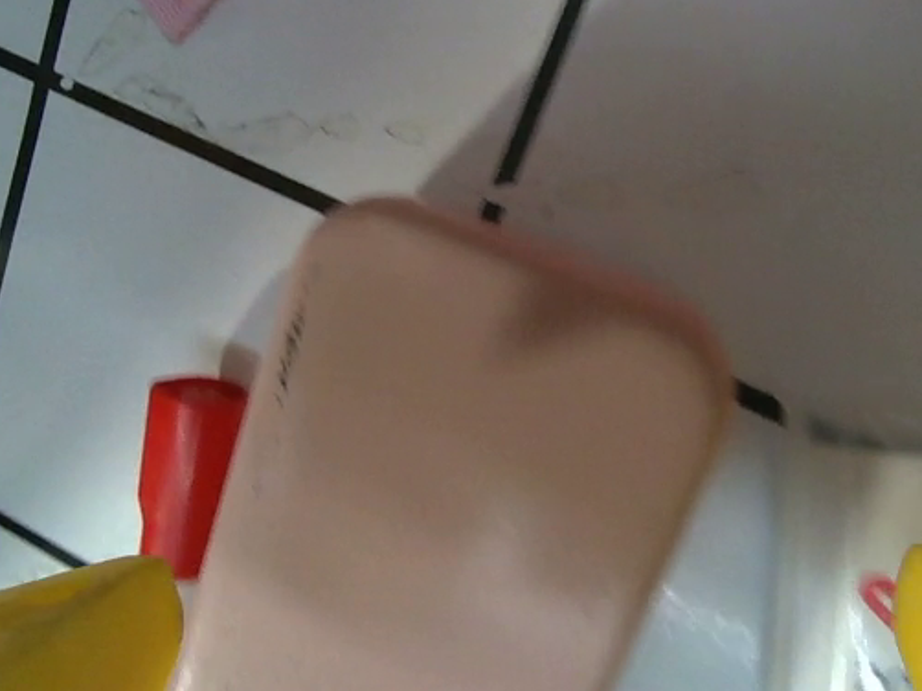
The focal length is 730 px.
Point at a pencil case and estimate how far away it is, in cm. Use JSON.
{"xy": [461, 500], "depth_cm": 10.7}
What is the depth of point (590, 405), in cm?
10.0
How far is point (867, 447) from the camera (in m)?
0.121
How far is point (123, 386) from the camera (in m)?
0.155
